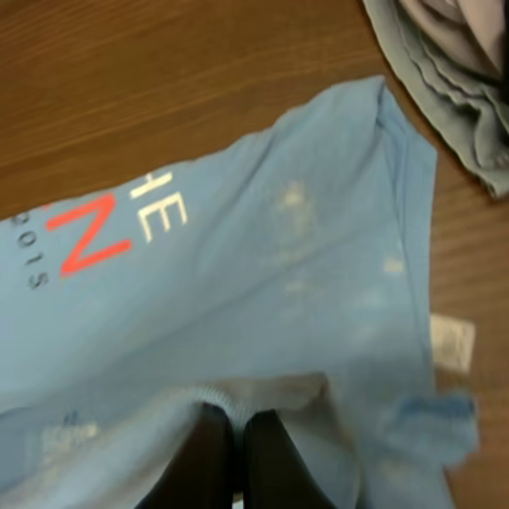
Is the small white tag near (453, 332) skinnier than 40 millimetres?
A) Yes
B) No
A)
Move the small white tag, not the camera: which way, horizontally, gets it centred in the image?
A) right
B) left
B)
